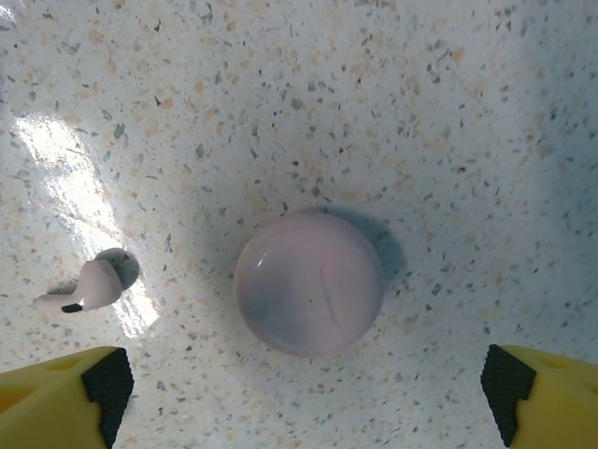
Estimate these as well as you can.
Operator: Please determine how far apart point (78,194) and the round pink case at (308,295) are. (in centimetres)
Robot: 8.4 cm
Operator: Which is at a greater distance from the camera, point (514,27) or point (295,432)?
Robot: Point (295,432)
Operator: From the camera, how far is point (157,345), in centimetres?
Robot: 13.9 cm
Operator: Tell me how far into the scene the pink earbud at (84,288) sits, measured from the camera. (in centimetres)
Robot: 11.9 cm
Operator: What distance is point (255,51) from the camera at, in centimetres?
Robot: 11.3 cm
